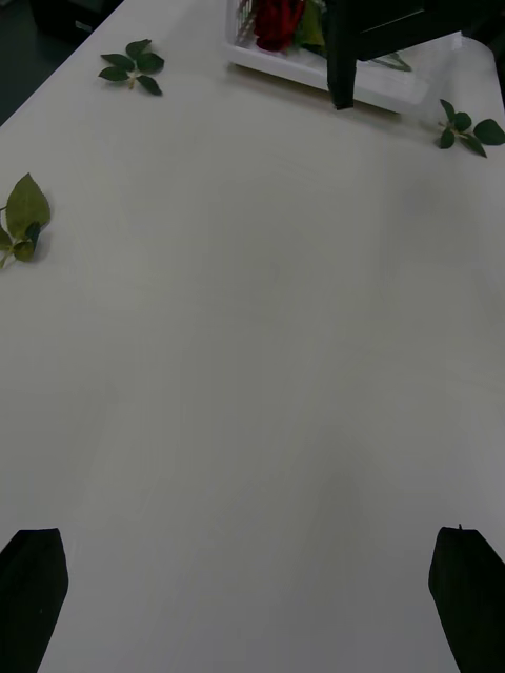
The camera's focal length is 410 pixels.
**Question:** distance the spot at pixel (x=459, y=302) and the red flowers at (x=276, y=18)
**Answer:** Around 21.6 in.

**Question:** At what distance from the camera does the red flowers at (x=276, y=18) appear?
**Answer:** Around 26.2 in.

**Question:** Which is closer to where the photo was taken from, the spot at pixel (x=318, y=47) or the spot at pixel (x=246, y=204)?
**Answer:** The spot at pixel (x=246, y=204).

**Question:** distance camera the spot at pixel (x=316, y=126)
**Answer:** Around 24.8 in.

